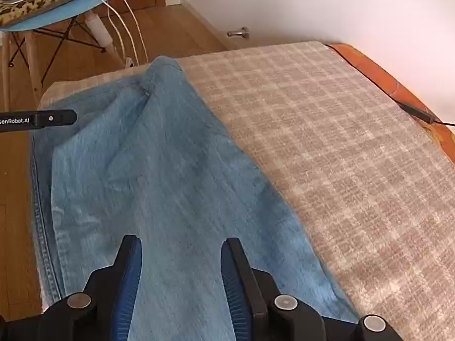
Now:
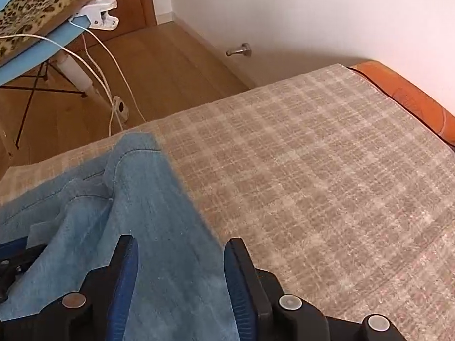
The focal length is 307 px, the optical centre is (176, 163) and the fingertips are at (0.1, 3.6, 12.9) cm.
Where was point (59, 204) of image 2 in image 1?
[103, 101]
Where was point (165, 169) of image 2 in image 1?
[185, 82]
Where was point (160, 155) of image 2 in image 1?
[182, 73]
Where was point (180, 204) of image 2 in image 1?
[196, 100]
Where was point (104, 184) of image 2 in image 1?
[142, 87]
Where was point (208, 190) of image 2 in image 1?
[214, 98]
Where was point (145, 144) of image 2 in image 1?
[173, 64]
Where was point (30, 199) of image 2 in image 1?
[77, 97]
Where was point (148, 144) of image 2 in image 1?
[175, 65]
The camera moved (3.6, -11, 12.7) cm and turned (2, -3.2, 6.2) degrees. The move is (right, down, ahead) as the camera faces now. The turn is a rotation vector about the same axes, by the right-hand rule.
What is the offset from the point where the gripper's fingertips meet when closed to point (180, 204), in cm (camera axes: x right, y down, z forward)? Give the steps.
In image 1: (196, 100)
Lens distortion: small
Without the rotation = (196, 100) rotated by (-2, 3.2, -6.2) degrees = (207, 108)
Shift in y = 108 - 204 = -96 px
Pixels from centre = 108 - 163 = -55 px
Depth = (focal length * move down - pixels from centre * move ahead) / shift = (307 * (-11) - (-55) * 12.7) / (-96) = (-3377 - (-698.5)) / (-96) = -2678.5 / (-96) = 27.9 cm
Right of the camera = (x - centre x) * depth / focal length = (180 - 176) * 27.9 / 307 = 0.4 cm
Down from the camera = (y - centre y) * depth / focal length = (204 - 163) * 27.9 / 307 = 3.7 cm
Offset = (right, down, depth) - fingertips = (0.4, 3.7, 27.9) - (0.1, 3.6, 12.9) = (0.3, 0.1, 15.0) cm
Between the fingers? no
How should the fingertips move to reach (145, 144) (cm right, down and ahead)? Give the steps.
In image 1: (173, 64)
Lens distortion: too large to triangulate
Estimated depth ≈ 30.8 cm
Right of the camera = (x - centre x) * depth / focal length = (145 - 176) * 30.8 / 307 = -3.1 cm
Down from the camera = (y - centre y) * depth / focal length = (144 - 163) * 30.8 / 307 = -1.9 cm
Offset = (right, down, depth) - fingertips = (-3.1, -1.9, 30.8) - (0.1, 3.6, 12.9) = (-3.2, -5.5, 17.9) cm
Between the fingers? no
